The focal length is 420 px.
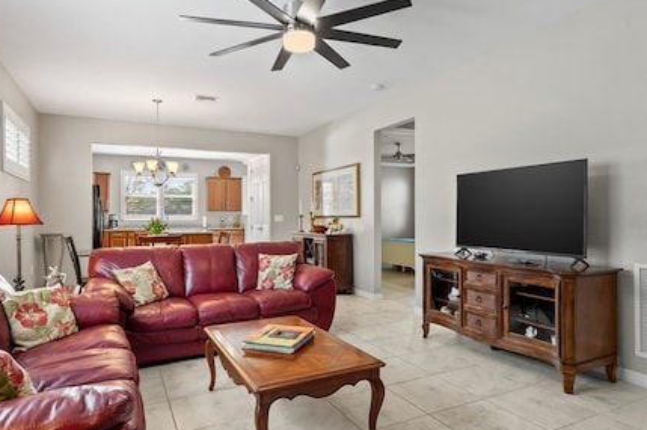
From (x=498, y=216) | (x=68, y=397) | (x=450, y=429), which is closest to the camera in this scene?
(x=68, y=397)

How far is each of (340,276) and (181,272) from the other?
9.05 feet

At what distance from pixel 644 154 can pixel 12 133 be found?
5.84m

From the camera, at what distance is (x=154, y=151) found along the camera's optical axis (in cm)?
857

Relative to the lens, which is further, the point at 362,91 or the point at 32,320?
the point at 362,91

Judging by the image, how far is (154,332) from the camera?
10.6ft

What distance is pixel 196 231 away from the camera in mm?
8963

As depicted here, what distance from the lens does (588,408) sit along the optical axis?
260cm

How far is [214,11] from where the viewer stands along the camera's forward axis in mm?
3152

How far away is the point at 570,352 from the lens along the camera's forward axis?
2812 millimetres

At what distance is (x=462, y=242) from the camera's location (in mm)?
3918

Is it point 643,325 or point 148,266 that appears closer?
point 643,325

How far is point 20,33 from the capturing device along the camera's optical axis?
3.54 m

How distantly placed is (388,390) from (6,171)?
421cm

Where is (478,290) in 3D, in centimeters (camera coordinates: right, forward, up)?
(128, 348, -63)

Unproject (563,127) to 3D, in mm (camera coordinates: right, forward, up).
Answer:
(1912, 3384, 696)

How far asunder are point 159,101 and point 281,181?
2.81m

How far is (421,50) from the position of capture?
12.9 ft

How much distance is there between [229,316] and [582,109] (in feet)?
10.6

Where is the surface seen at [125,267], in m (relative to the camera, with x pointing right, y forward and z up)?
(-1.78, 3.75, -0.48)

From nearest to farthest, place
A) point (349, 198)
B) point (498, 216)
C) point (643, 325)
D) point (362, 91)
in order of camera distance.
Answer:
point (643, 325) → point (498, 216) → point (362, 91) → point (349, 198)

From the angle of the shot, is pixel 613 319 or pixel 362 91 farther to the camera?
pixel 362 91

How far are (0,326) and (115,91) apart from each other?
358cm
